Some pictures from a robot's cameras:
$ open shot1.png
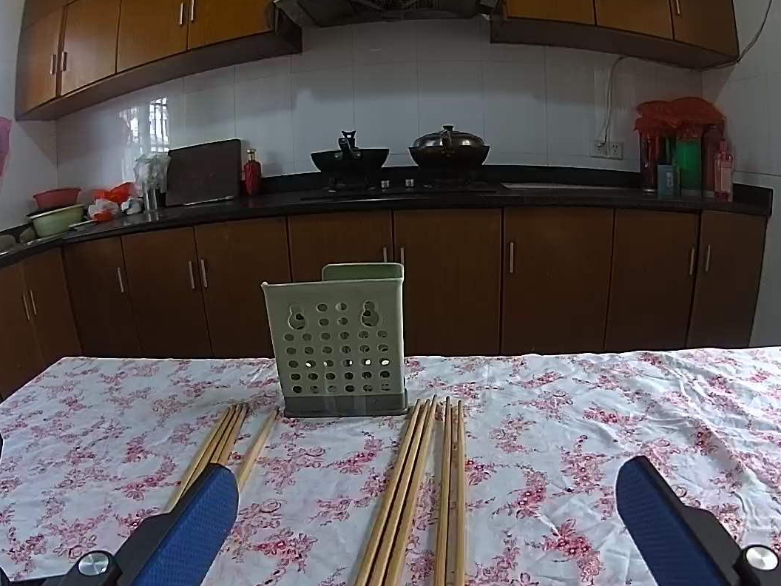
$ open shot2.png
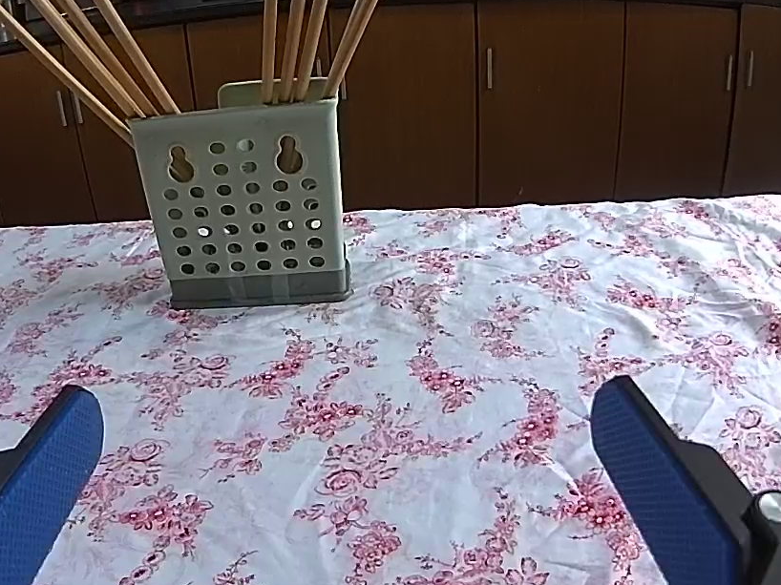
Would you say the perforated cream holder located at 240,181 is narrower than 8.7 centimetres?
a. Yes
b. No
b
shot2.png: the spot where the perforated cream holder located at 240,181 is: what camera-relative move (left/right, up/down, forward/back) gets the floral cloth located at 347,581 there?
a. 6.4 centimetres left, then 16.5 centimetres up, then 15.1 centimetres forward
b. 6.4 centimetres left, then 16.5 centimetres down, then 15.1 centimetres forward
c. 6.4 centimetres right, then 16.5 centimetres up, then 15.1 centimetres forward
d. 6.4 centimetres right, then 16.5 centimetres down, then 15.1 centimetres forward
a
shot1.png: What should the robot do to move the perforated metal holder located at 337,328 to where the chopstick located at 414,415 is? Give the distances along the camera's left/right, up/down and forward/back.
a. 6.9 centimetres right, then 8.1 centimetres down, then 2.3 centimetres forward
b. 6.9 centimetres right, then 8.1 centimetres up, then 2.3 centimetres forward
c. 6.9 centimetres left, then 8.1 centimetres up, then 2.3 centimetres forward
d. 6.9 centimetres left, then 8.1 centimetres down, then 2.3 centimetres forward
a
